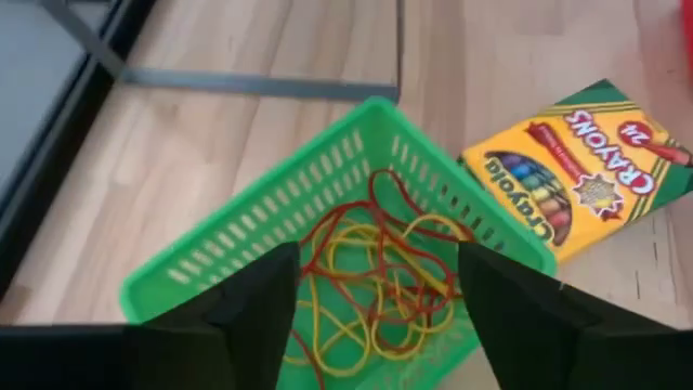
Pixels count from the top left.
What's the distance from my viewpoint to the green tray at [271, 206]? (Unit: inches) From where the picture was taken, the green tray at [271, 206] is about 6.8 in away.
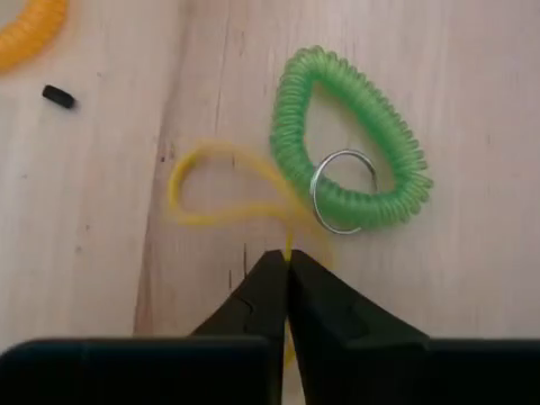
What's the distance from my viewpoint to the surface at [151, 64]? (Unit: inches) From where the picture was taken, the surface at [151, 64] is about 4.5 in away.
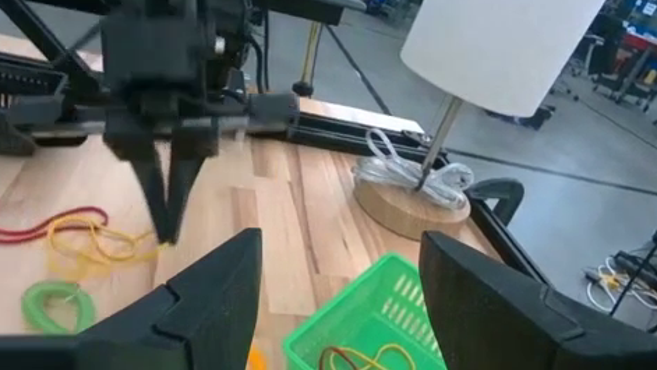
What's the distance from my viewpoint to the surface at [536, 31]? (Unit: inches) From where the picture was taken, the surface at [536, 31] is about 16.2 in away.
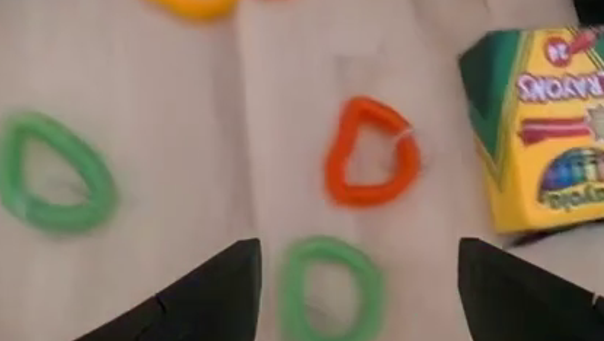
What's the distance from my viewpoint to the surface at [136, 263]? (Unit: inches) From where the picture was taken, the surface at [136, 263] is about 7.8 in away.
